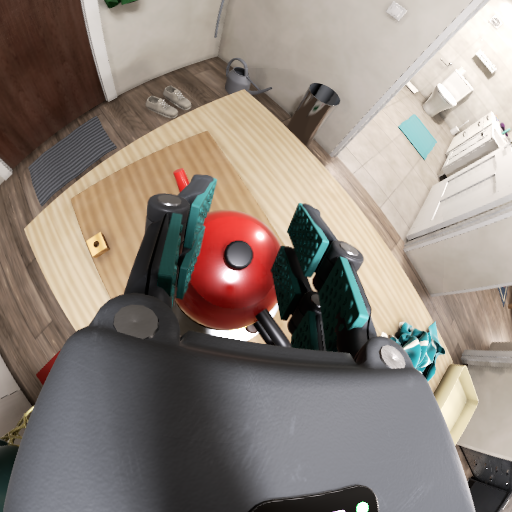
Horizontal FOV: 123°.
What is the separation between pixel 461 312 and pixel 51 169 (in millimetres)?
3611

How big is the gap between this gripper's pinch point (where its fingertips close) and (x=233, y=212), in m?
0.068

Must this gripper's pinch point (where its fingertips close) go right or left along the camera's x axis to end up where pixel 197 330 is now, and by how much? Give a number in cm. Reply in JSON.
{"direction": "left", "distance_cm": 6.1}

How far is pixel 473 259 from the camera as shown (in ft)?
3.616

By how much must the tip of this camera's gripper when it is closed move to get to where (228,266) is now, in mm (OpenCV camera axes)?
(-12, 14, 17)

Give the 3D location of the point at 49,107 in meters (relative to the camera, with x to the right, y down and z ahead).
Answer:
(-1.353, -0.973, 0.928)

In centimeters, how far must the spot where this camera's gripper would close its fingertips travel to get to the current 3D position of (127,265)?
40.3

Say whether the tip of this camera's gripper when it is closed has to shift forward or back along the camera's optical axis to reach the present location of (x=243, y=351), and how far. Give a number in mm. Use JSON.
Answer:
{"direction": "back", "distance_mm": 86}

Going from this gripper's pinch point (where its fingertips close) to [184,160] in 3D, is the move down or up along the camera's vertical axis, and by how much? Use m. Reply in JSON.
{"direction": "up", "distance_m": 0.216}

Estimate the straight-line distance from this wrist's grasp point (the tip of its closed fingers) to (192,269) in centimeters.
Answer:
3.3

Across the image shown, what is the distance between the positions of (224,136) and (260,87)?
4.847ft

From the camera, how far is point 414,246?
58.89 inches

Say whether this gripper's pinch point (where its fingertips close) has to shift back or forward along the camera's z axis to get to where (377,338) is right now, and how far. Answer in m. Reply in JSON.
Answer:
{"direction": "back", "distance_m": 0.076}

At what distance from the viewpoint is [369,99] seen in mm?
1062

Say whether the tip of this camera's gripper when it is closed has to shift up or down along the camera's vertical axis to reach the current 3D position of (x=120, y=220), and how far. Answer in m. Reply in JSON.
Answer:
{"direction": "up", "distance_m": 0.068}

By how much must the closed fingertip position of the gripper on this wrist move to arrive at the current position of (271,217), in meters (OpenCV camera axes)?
(0.041, -0.081, 0.416)

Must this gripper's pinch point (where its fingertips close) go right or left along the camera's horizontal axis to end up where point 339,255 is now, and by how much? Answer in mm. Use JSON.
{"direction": "right", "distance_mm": 38}

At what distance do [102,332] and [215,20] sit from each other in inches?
86.57

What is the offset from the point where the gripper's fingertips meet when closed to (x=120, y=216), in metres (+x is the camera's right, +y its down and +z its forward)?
(-0.286, -0.077, 0.324)

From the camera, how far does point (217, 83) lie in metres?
1.531
